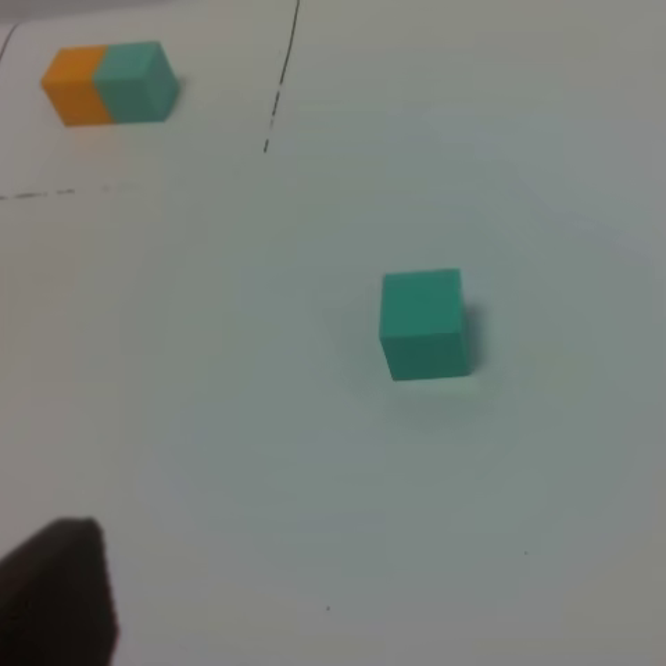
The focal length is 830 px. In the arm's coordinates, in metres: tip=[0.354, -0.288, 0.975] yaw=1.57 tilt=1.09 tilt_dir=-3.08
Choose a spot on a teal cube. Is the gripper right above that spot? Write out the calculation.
Teal cube: at (423, 322)
Where the gripper would land: below the picture
Offset right in the picture ≈ -0.008 m
Offset up in the picture ≈ 0.210 m
Picture right, in the arm's axes = (cos(yaw), sin(yaw)) = (cos(1.57), sin(1.57)) = (0.001, 1.000)
Picture up, in the arm's axes = (-sin(yaw), cos(yaw)) = (-1.000, 0.001)
Move = offset right * picture right + offset up * picture up = -0.008 * (0.001, 1.000) + 0.210 * (-1.000, 0.001) = (-0.210, -0.008) m
New position = tip + move = (0.354, -0.288) + (-0.210, -0.008) = (0.144, -0.296) m
Length of the move = sqrt((-0.210)^2 + (-0.008)^2) = 0.210 m
Lined up (within 0.02 m)? 0.210 >= 0.02, so no
